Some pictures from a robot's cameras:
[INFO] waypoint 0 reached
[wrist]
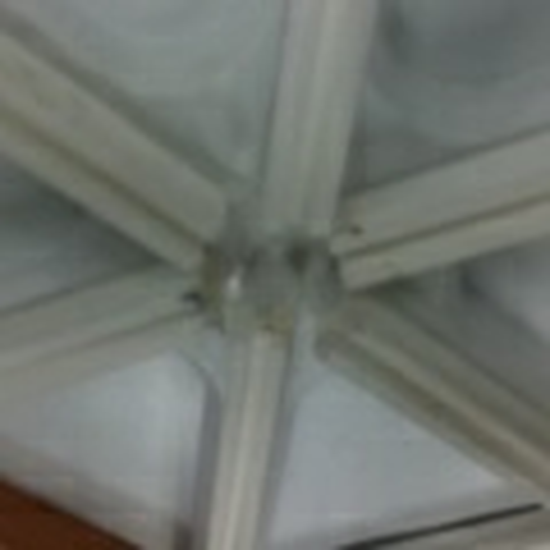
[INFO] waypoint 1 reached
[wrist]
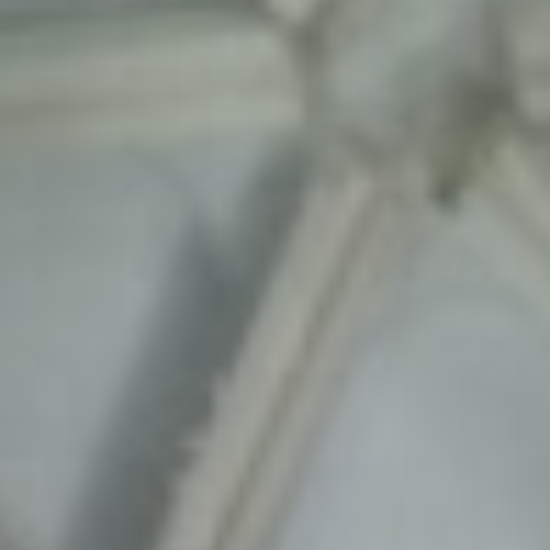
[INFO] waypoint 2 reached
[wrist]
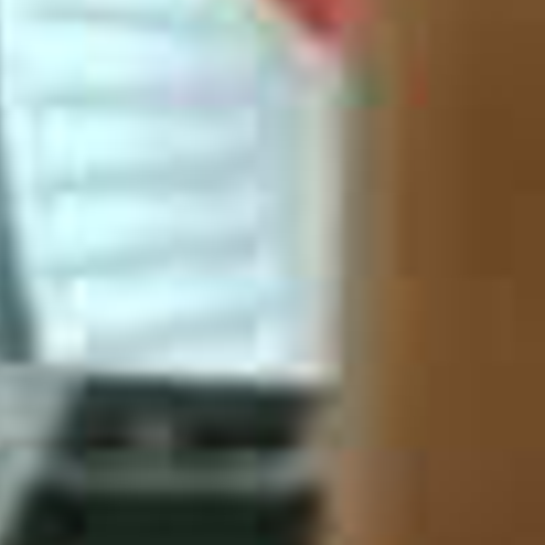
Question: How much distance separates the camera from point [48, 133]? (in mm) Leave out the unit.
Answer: 173

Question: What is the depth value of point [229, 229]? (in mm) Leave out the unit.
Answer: 166

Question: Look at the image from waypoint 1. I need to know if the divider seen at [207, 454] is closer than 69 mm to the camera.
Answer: nope

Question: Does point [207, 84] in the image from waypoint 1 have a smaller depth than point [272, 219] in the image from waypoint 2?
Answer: yep

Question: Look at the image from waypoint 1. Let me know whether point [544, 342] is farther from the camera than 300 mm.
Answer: nope

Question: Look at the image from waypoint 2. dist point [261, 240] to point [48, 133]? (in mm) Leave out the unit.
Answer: 26

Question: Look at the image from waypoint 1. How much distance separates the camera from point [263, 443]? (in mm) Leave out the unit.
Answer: 150

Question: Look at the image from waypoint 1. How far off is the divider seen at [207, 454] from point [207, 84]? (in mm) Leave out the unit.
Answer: 35

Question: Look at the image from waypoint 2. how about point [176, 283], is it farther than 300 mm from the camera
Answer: nope

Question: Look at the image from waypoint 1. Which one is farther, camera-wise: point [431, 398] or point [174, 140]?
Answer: point [431, 398]

